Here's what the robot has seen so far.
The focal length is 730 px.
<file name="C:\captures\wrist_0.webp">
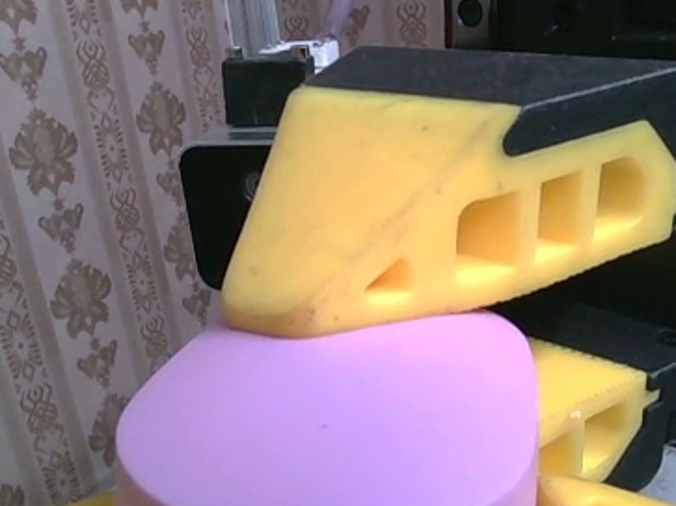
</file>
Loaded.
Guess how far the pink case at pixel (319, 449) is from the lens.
approximately 64 mm
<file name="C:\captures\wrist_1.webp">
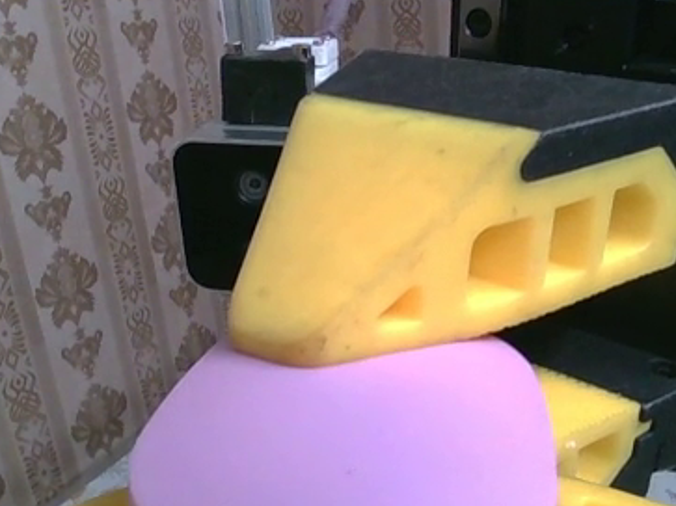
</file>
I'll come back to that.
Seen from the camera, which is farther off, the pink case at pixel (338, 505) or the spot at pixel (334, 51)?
the spot at pixel (334, 51)
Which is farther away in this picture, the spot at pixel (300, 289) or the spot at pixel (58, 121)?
the spot at pixel (58, 121)
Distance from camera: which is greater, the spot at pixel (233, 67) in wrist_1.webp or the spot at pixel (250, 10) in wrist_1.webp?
the spot at pixel (250, 10) in wrist_1.webp
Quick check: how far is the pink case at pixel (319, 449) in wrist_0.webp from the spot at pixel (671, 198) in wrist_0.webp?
approximately 70 mm
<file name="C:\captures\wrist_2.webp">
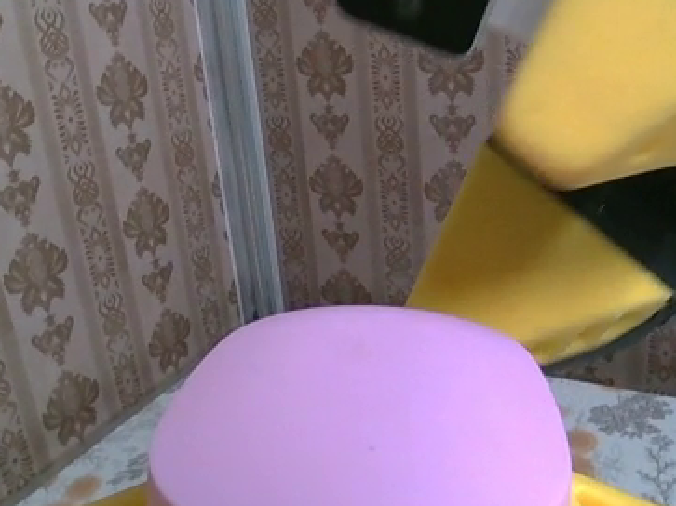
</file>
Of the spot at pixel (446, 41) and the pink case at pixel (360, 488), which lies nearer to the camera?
the pink case at pixel (360, 488)
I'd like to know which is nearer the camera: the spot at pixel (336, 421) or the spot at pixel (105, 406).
the spot at pixel (336, 421)
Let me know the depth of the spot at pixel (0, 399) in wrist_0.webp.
approximately 593 mm
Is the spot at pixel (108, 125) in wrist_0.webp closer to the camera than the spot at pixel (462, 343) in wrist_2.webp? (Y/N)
N
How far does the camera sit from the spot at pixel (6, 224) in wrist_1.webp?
approximately 592 mm
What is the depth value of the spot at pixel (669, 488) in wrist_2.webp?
approximately 539 mm
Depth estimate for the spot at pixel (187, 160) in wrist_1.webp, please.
approximately 176 mm
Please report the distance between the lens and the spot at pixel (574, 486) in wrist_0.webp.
approximately 85 mm
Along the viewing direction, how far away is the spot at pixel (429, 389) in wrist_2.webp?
approximately 69 mm
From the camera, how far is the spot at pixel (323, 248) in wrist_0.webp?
approximately 84 mm
